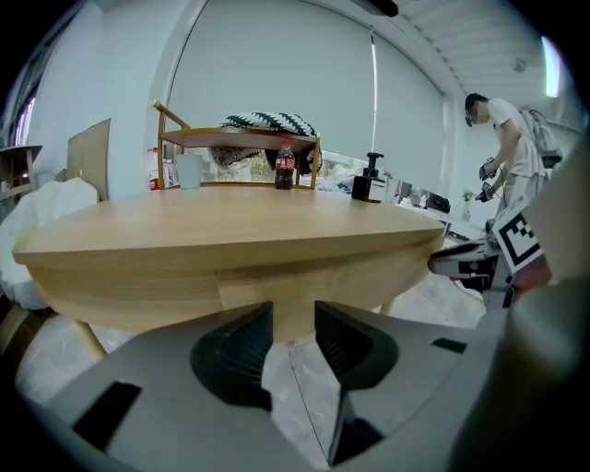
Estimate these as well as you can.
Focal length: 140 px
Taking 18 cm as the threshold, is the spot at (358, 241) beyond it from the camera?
Nope
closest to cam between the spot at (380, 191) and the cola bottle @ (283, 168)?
spot at (380, 191)
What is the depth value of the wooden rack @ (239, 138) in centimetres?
50.4
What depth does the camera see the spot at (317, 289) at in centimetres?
10.6
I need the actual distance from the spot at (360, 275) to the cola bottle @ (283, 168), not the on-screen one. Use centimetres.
40.0
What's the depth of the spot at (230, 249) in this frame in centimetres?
6.6
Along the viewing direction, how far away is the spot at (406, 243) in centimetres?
13.2
